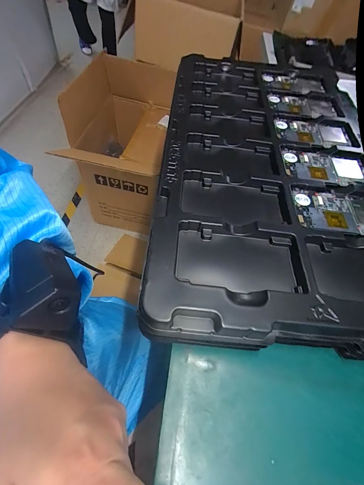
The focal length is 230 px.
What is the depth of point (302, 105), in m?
0.424
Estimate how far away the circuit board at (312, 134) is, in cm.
38.2
